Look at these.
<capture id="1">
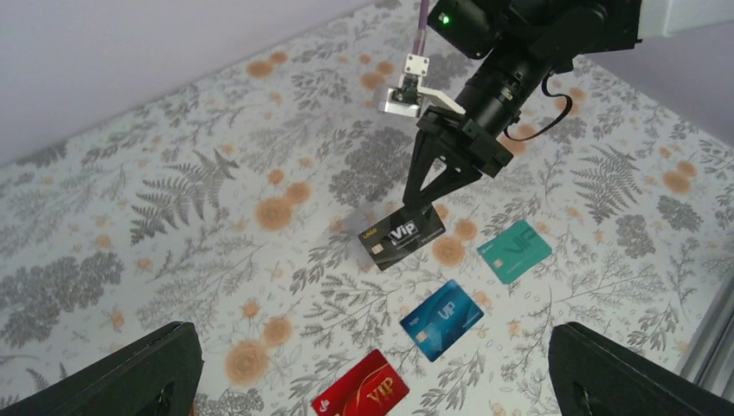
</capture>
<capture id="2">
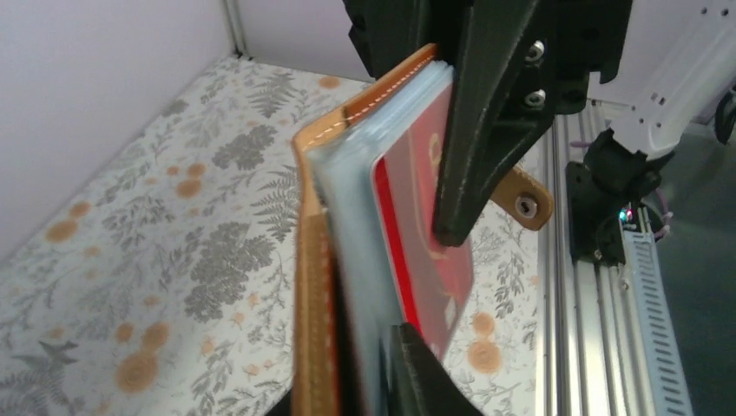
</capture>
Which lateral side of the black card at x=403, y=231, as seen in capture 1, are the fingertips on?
Left
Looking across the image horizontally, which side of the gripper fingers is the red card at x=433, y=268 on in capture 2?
Right
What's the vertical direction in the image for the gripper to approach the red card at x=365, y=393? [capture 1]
Down
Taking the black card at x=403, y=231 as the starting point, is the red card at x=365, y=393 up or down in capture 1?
Down
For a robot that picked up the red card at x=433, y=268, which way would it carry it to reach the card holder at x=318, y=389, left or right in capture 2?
Left
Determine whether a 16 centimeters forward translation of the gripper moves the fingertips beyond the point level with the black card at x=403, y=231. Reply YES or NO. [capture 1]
NO
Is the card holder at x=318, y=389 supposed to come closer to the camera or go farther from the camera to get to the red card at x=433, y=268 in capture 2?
Farther
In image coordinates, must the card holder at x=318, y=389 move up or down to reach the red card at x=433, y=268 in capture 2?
Up
